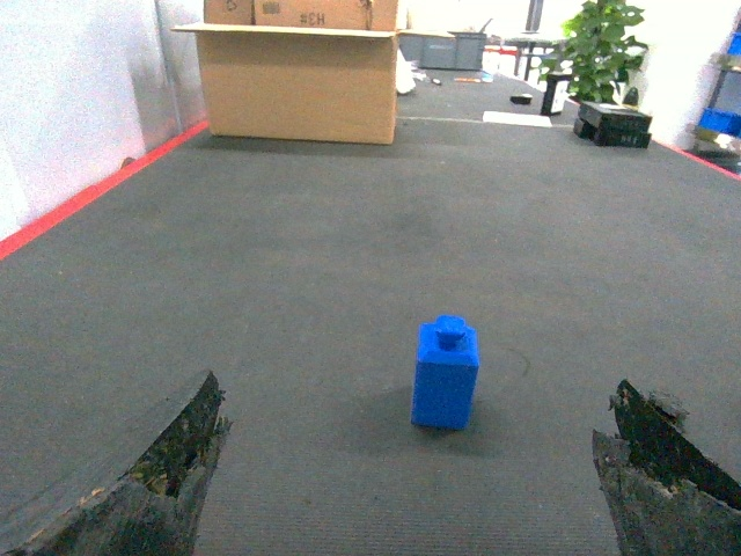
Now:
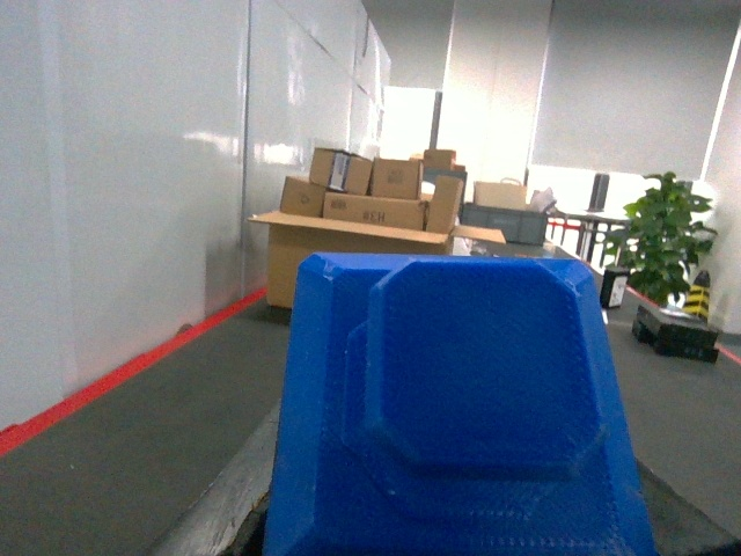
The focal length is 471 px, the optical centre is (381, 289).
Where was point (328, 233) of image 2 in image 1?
[263, 43]
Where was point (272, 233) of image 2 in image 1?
[200, 45]
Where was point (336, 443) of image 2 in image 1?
moved
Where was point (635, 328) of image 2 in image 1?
[576, 126]
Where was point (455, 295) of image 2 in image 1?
moved
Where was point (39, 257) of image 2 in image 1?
out of view
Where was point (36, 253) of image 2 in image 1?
out of view
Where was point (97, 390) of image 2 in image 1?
[57, 217]
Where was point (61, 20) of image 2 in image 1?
out of view
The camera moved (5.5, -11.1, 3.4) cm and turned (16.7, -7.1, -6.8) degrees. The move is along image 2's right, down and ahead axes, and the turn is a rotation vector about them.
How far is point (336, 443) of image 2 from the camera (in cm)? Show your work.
In image 1: it moved, so can't triangulate
Estimated depth: about 6.2 cm
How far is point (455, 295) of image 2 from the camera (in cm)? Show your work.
In image 1: it moved, so can't triangulate
Estimated depth: about 6.4 cm
